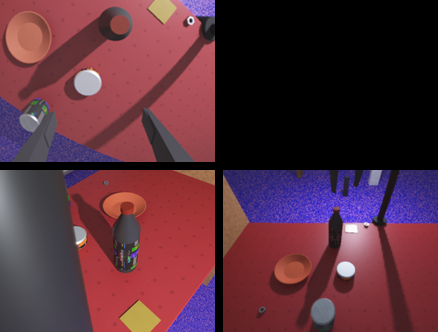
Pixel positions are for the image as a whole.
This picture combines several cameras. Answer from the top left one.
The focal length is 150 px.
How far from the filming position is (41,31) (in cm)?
40.8

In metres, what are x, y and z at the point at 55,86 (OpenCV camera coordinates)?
(-0.176, 0.022, 0.486)

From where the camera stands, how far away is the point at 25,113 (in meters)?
0.402

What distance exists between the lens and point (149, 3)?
397mm

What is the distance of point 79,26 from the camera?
0.414 metres

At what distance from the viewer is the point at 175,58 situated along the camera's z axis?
46.9cm

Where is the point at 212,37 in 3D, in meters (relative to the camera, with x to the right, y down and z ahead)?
(0.378, -0.142, 0.427)

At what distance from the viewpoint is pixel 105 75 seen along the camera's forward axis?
1.572 feet

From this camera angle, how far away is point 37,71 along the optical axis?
1.513ft

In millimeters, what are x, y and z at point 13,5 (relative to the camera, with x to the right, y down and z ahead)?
(-302, -236, 370)

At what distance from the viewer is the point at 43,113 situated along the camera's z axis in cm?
45.6

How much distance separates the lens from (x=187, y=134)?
0.619 metres

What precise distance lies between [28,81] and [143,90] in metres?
0.401
